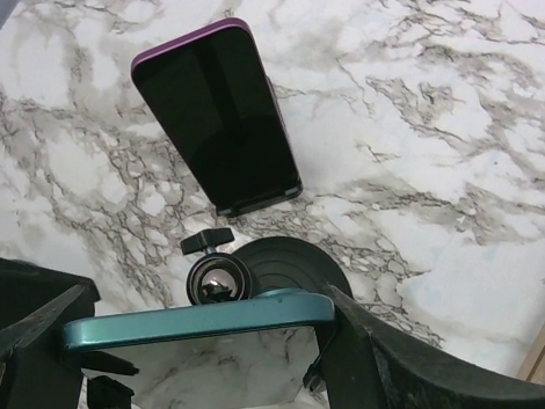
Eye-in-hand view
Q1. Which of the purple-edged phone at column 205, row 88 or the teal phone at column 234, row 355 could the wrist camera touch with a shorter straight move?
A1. the teal phone

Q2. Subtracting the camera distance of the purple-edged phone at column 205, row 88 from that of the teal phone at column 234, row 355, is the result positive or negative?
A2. negative

